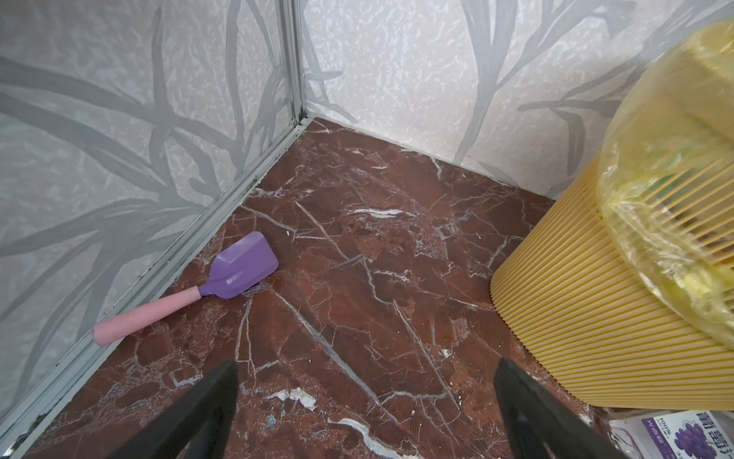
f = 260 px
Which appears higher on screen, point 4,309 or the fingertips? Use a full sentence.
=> Point 4,309 is higher in the picture.
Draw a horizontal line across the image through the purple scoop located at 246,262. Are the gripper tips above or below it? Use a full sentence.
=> In the image, the gripper tips are below the purple scoop located at 246,262.
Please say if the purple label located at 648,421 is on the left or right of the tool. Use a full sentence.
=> With the gripper as reference, the purple label located at 648,421 sits to the right.
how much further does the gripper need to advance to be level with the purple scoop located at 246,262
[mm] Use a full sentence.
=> To be level with the purple scoop located at 246,262, the gripper must still advance 238 mm.
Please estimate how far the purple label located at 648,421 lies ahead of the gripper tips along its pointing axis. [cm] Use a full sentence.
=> The axial distance from the jaws to the purple label located at 648,421 is 9.9 cm.
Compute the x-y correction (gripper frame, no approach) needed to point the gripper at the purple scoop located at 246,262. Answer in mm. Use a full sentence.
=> To center the purple scoop located at 246,262 on the tool axis, the gripper moves 161 mm to the left and 110 mm down.
